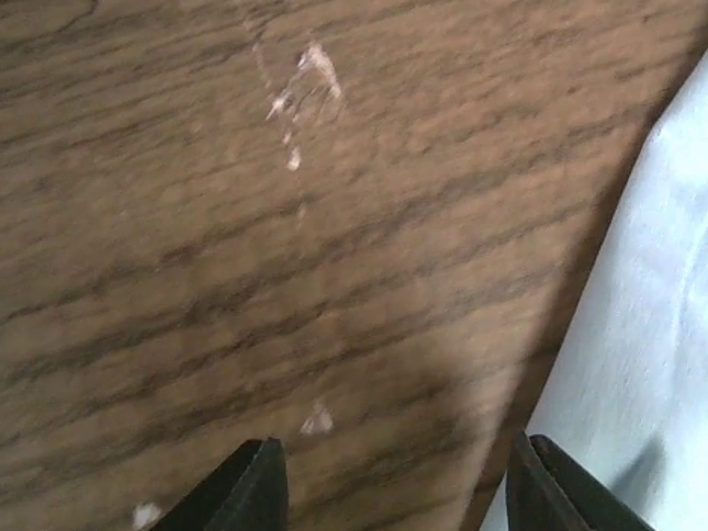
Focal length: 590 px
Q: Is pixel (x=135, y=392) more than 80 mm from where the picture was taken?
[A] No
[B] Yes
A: [B] Yes
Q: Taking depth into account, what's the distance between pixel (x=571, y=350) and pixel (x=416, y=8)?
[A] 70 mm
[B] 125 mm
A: [A] 70 mm
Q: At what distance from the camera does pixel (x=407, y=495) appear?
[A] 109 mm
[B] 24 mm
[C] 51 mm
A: [A] 109 mm
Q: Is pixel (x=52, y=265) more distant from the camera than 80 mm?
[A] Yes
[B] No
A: [A] Yes
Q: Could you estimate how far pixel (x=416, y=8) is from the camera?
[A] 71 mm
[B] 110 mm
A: [B] 110 mm
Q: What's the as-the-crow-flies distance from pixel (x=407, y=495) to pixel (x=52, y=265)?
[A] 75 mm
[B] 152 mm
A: [A] 75 mm
